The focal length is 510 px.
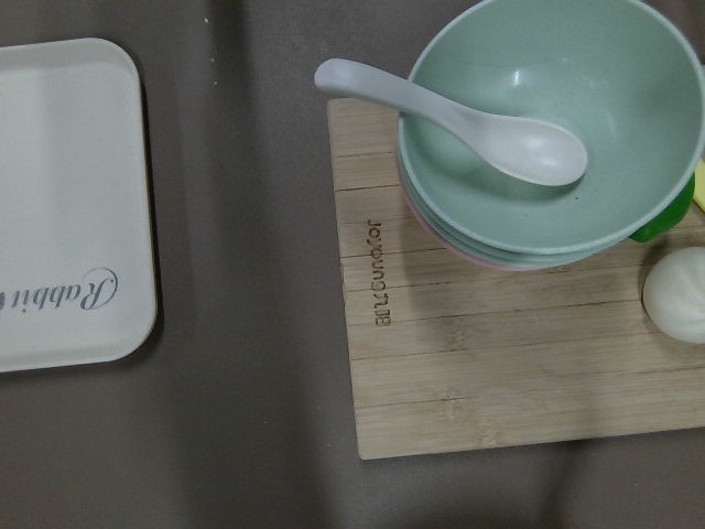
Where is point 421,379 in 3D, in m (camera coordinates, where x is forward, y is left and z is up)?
(0.337, -0.045, -0.077)

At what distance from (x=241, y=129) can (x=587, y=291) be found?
0.261m

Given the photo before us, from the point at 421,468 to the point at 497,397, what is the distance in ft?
0.228

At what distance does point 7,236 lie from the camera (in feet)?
1.163

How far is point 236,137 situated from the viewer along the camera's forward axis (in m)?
0.357

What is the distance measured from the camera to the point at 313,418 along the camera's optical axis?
0.343 meters

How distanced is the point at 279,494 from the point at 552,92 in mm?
302

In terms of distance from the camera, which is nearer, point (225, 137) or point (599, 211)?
point (599, 211)

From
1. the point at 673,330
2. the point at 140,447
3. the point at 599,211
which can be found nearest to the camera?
the point at 599,211

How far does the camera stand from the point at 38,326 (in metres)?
0.349

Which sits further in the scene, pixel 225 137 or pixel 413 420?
pixel 225 137

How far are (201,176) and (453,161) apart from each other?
17.7cm

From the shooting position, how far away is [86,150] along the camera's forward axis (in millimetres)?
358

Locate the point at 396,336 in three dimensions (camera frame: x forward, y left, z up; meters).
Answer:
(0.339, -0.028, -0.049)

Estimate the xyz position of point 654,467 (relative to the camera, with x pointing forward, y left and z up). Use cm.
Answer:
(33.7, -20.0, -13.6)

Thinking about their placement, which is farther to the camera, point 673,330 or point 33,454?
point 33,454

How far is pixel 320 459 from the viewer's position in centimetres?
34.1

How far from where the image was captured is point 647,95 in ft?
0.839

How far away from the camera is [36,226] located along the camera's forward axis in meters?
0.355

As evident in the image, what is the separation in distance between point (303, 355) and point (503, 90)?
0.208 m

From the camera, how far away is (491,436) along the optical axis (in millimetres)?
334

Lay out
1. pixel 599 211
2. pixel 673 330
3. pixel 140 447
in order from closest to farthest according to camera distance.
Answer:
pixel 599 211 → pixel 673 330 → pixel 140 447

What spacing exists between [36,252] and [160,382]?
0.412 ft
